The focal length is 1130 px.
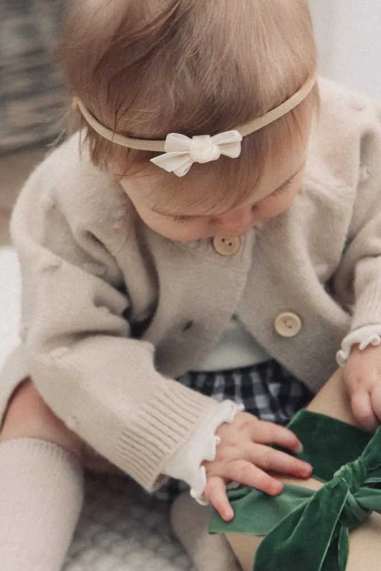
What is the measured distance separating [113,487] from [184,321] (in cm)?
18

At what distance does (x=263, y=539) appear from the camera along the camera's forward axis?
0.75 meters

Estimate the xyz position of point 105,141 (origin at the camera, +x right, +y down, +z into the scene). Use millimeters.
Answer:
(-56, -95, 738)

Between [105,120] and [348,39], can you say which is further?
[348,39]

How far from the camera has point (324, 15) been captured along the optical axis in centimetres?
140

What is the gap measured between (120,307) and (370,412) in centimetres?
21

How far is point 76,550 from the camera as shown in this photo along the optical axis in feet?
2.92

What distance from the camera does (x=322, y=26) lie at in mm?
1405

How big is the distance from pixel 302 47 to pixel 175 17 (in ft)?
0.30

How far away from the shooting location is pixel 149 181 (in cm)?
73

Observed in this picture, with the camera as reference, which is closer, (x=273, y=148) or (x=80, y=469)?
(x=273, y=148)

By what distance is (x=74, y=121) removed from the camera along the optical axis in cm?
83

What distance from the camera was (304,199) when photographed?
854mm

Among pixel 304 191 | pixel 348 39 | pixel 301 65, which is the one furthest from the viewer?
pixel 348 39

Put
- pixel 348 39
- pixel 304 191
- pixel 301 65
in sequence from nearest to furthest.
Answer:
pixel 301 65
pixel 304 191
pixel 348 39

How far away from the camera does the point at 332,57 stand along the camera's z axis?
139cm

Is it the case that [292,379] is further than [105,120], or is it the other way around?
[292,379]

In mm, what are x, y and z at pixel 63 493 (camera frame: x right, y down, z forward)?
(-97, 159, 865)

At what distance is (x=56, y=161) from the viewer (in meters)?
0.89

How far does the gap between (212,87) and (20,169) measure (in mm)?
1016

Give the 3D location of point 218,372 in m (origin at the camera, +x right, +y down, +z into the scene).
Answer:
(0.02, 0.07, 0.92)

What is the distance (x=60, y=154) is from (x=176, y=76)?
0.79 ft

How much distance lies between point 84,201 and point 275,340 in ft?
0.62
